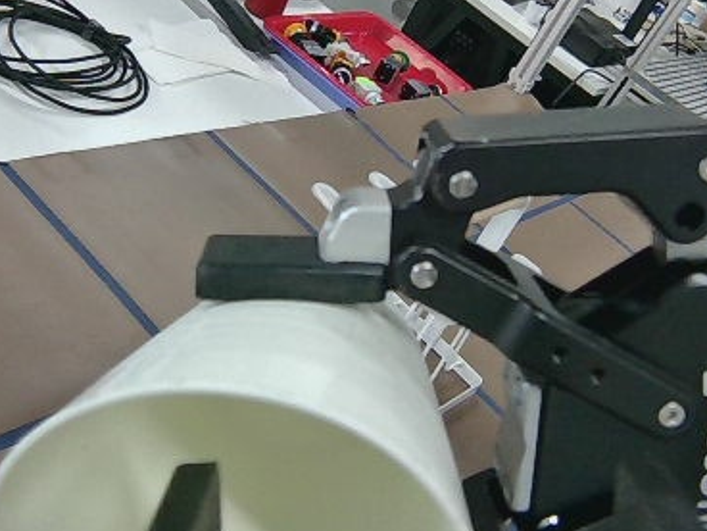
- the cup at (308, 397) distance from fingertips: 4.3 cm.
